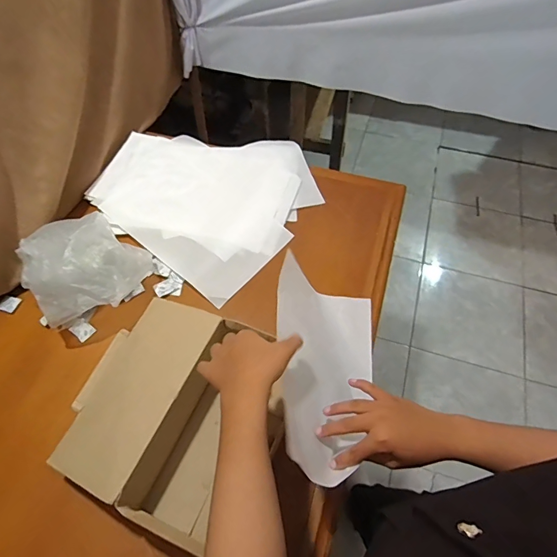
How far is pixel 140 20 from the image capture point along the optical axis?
0.88 meters

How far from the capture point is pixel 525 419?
1295mm

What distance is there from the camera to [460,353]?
57.73 inches

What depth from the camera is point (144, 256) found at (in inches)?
27.98

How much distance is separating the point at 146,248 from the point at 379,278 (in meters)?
0.45

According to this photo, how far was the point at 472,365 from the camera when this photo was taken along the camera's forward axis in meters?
1.40

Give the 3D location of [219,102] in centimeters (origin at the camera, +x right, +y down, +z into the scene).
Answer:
(-28.0, -83.9, 188.0)

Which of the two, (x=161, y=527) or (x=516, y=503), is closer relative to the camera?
(x=516, y=503)

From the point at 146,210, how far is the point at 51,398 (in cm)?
38.9

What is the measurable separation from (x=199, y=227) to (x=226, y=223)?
5.3 cm

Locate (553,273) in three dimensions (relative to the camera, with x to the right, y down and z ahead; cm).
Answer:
(107.3, -1.8, 154.2)

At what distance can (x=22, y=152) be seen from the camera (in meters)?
0.69

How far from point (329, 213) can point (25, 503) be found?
2.287 feet

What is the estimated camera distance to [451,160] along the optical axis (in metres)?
2.02

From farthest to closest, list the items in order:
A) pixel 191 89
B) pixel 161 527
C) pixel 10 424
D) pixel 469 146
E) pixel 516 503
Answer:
pixel 469 146 → pixel 191 89 → pixel 10 424 → pixel 161 527 → pixel 516 503

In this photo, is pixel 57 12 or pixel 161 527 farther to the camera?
pixel 57 12

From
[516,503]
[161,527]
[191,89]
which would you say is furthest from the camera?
[191,89]

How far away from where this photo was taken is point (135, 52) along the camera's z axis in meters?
0.89

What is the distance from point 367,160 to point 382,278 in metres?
1.45

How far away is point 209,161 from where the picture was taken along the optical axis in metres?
0.88

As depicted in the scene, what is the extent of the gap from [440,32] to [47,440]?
3.807ft

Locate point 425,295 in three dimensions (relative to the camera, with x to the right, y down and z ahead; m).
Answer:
(0.582, 0.069, 1.567)

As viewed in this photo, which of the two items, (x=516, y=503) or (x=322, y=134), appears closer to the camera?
(x=516, y=503)
